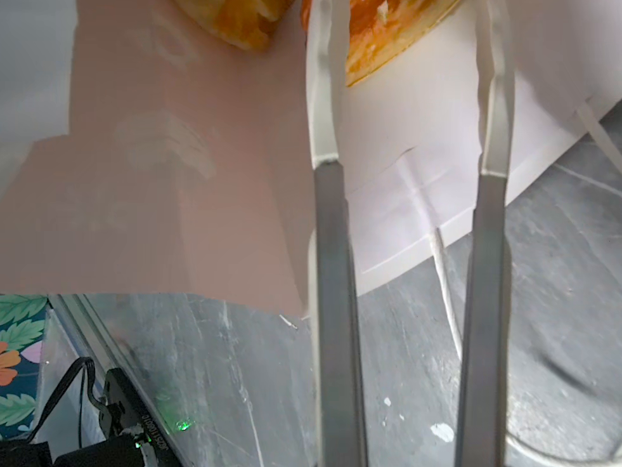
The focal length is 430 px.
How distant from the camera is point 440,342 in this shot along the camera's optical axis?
202 millimetres

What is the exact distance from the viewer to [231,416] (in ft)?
1.140

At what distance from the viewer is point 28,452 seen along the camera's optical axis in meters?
0.376

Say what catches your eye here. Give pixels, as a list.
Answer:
- bag [562, 43]

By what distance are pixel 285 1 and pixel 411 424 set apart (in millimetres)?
218

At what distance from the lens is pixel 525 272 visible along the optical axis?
0.554ft

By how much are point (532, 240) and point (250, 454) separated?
0.850 feet

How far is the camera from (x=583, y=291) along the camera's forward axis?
0.150 metres

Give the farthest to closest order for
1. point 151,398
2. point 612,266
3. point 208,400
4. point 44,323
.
point 44,323 > point 151,398 > point 208,400 > point 612,266

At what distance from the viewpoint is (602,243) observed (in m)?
0.145

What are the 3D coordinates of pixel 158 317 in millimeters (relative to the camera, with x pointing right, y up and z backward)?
(-133, -74, -436)

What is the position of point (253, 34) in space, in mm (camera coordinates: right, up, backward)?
(-27, 98, -240)

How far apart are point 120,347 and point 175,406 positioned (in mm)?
122

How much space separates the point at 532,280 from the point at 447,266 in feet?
0.139

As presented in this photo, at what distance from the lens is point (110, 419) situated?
477 millimetres

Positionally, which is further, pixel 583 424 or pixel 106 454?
pixel 106 454

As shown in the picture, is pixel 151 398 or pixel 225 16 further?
pixel 151 398

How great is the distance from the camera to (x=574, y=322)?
0.502 feet
